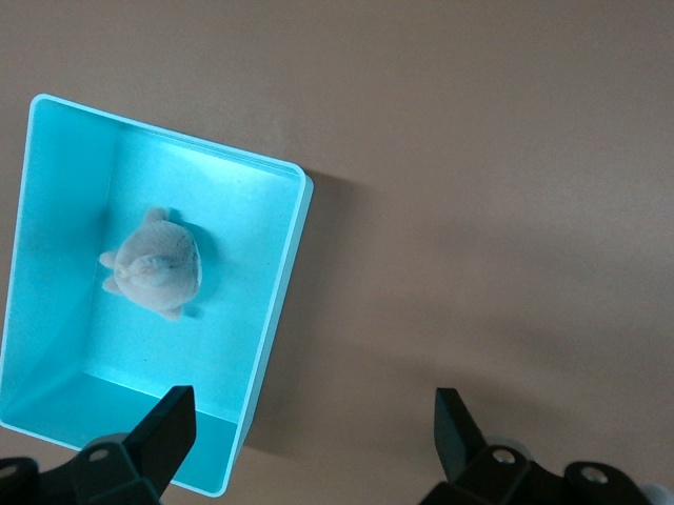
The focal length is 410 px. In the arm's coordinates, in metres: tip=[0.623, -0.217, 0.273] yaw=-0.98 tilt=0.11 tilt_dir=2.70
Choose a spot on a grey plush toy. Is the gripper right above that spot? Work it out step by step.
Grey plush toy: pixel (155, 265)
Where the gripper would land: (354, 278)
Gap right in the picture ≈ -0.174 m
Gap up in the picture ≈ 0.028 m
Picture right, in the arm's axes = (cos(yaw), sin(yaw)) = (cos(-0.98), sin(-0.98)) = (0.557, -0.830)
Picture up, in the arm's axes = (-sin(yaw), cos(yaw)) = (0.830, 0.557)
Move = gap right × picture right + gap up × picture up = -0.174 × (0.557, -0.830) + 0.028 × (0.830, 0.557) = (-0.074, 0.160) m
Target = tip + move = (0.623, -0.217) + (-0.074, 0.160) = (0.549, -0.057) m
Distance to move = √((-0.074)² + 0.160²) = 0.176 m
Lined up (within 0.02 m)? 0.176 ≥ 0.02, so no
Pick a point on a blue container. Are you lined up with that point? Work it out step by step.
Blue container: pixel (90, 358)
Where the gripper would land: (354, 278)
Gap right in the picture ≈ -0.319 m
Gap up in the picture ≈ -0.098 m
Picture right, in the arm's axes = (cos(yaw), sin(yaw)) = (cos(-0.98), sin(-0.98)) = (0.557, -0.830)
Picture up, in the arm's axes = (-sin(yaw), cos(yaw)) = (0.830, 0.557)
Move = gap right × picture right + gap up × picture up = -0.319 × (0.557, -0.830) + (-0.098) × (0.830, 0.557) = (-0.259, 0.210) m
Target = tip + move = (0.623, -0.217) + (-0.259, 0.210) = (0.364, -0.007) m
Distance to move = √((-0.259)² + 0.210²) = 0.333 m
Lined up (within 0.02 m)? 0.333 ≥ 0.02, so no
